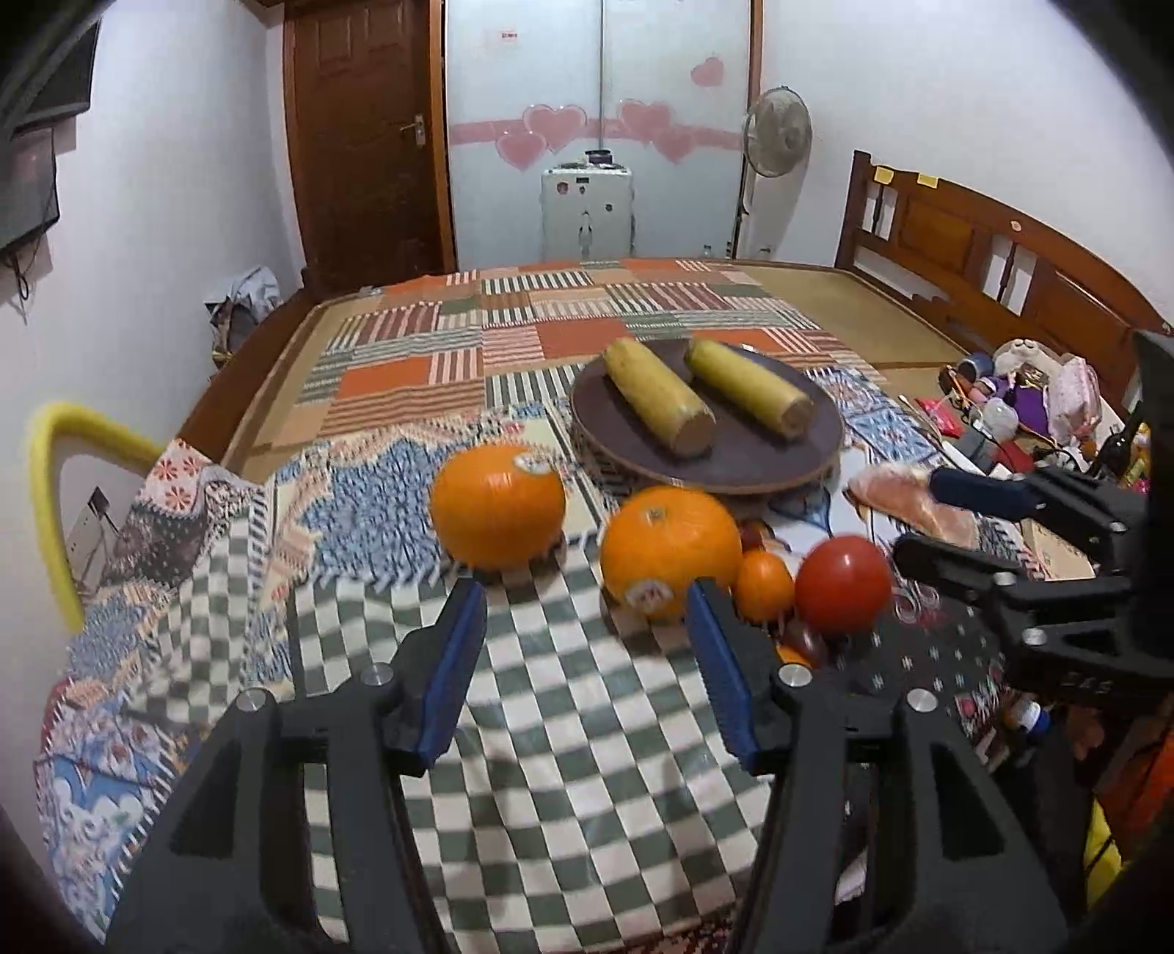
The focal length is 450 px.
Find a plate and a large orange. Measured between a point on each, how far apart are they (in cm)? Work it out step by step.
Plate: at (748, 459), depth ≈ 28.1 cm
Large orange: at (499, 501), depth ≈ 19.5 cm
Gap in the image plane ≈ 14.4 cm
Depth gap = 28.1 − 19.5 = 8.6 cm
Distance = √(gap in the image plane² + depth gap²) = √(14.4² + 8.6²) = 16.8 cm
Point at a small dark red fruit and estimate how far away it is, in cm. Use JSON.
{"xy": [845, 577], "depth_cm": 16.7}
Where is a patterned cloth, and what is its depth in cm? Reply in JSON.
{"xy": [588, 809], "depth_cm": 13.5}
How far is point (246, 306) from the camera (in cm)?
128.9
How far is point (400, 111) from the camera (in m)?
1.725
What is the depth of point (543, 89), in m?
1.458
